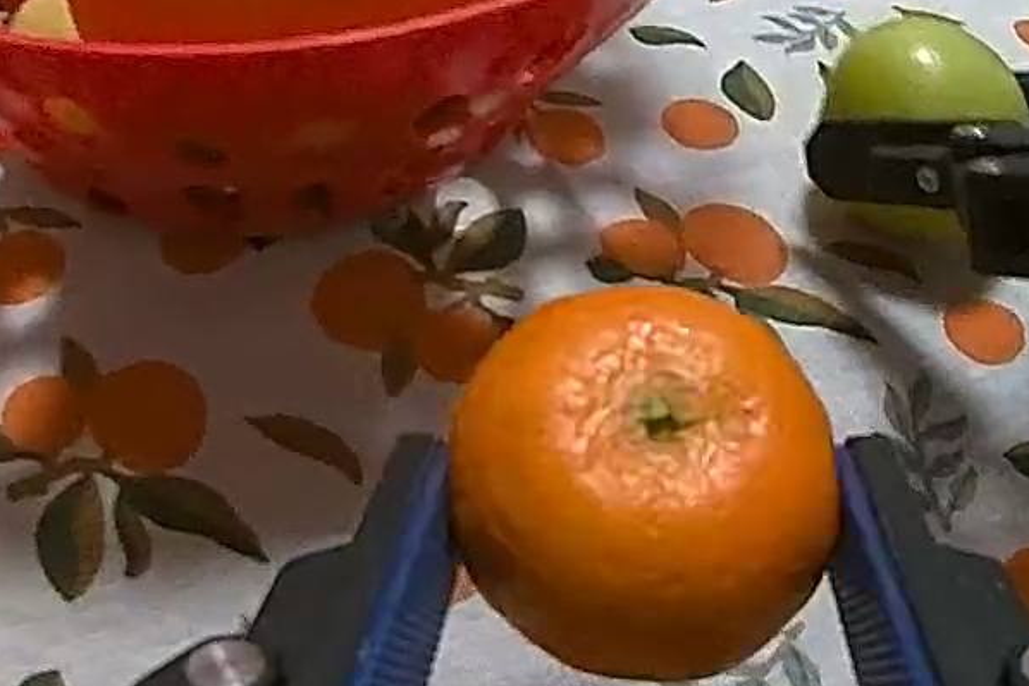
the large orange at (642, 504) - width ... 4.1 cm
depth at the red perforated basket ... 16.0 cm
